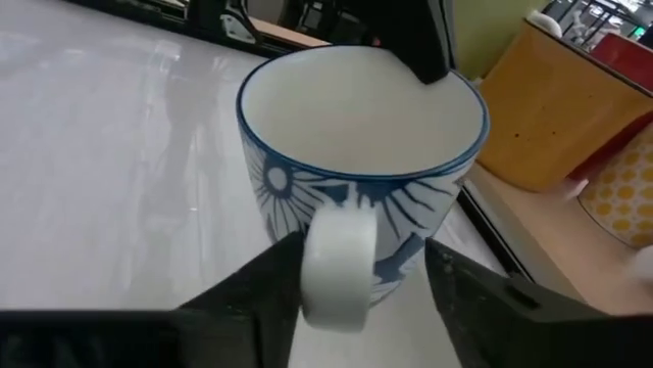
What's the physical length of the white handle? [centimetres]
3.5

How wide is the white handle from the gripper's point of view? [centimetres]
1.9

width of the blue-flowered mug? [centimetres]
7.4

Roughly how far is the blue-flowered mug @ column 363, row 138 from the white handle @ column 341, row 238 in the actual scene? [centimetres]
6.6

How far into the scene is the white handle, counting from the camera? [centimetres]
9.0

